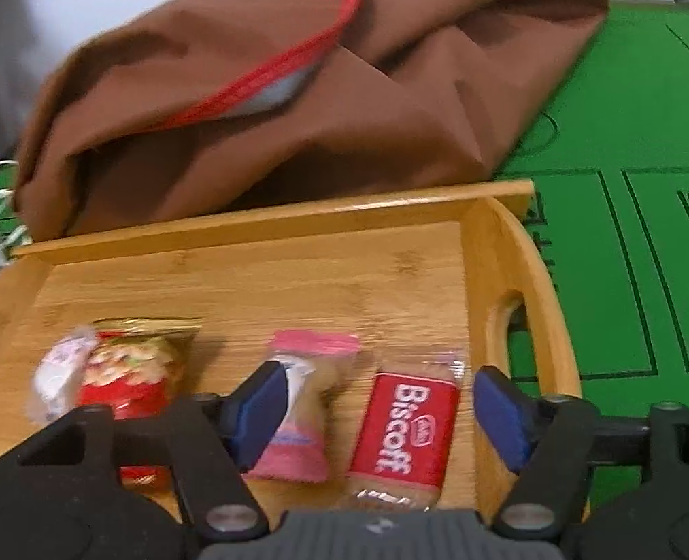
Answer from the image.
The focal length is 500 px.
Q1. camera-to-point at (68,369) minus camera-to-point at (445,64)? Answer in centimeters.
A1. about -5.7 centimeters

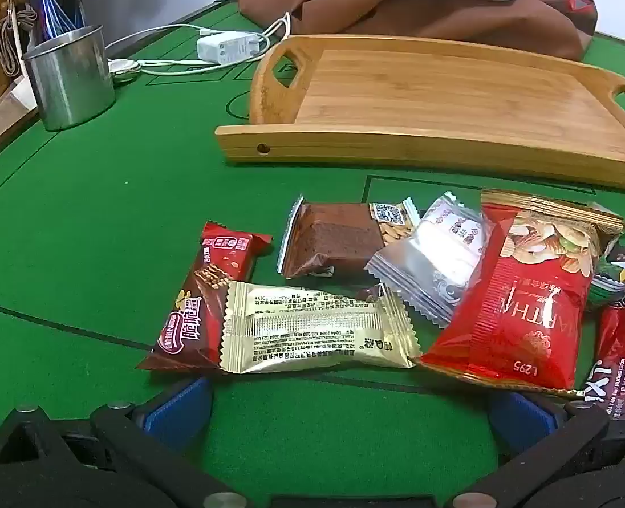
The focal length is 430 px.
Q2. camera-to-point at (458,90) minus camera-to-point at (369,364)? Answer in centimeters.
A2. about 18.9 centimeters

